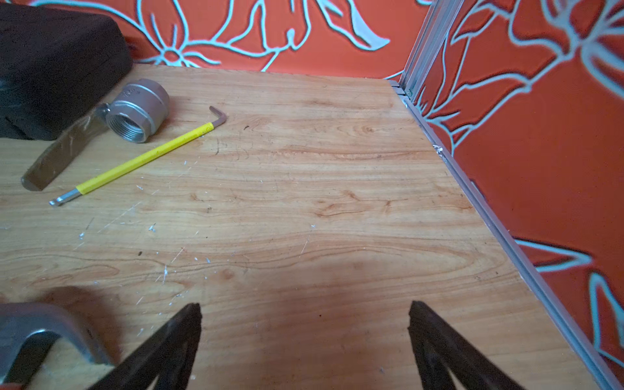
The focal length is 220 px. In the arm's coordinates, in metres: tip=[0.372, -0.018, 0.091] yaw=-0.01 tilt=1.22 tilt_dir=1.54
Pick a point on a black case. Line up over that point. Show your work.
Black case: pixel (66, 58)
Where the gripper would land: (297, 349)
Offset right in the image ≈ -0.267 m
Offset up in the image ≈ 0.230 m
Image right, in the arm's axes = (cos(yaw), sin(yaw)) = (cos(-0.01), sin(-0.01)) = (1.000, -0.010)
Image up, in the arm's axes = (-sin(yaw), cos(yaw)) = (0.010, 1.000)
Move = offset right · image right + offset up · image up = -0.267 · (1.000, -0.010) + 0.230 · (0.010, 1.000) = (-0.265, 0.233) m
Goal = tip + move = (0.372, -0.018) + (-0.265, 0.233) = (0.107, 0.215) m
Distance to move = √((-0.265)² + 0.233²) = 0.353 m
Already lined up (within 0.02 m)? 0.353 ≥ 0.02, so no
